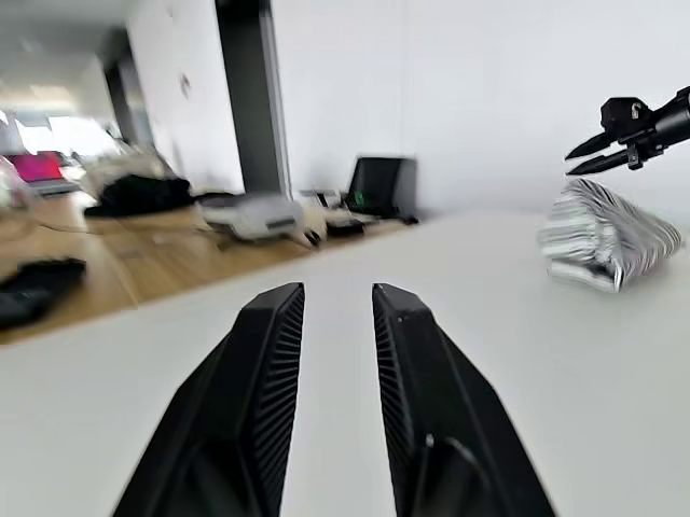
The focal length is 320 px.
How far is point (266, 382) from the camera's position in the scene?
2.34 inches

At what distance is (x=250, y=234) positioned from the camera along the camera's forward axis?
727 mm

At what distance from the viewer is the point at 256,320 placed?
0.071 m

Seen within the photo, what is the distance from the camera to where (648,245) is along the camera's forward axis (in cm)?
45.3

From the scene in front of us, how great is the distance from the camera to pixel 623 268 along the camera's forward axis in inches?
17.42

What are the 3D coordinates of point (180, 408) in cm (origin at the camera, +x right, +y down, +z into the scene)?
(-2.9, 2.3, 5.7)

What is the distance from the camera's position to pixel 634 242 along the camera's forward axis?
0.447 meters

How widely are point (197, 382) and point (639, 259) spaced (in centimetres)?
58.0

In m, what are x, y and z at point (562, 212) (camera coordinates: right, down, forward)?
(0.318, -0.094, 0.487)

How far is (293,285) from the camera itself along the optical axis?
0.302 ft

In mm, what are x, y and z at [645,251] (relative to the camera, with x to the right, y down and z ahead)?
(410, -34, 450)

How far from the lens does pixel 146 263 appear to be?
656 millimetres

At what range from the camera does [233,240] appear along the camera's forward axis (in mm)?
792

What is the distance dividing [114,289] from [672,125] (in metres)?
0.796
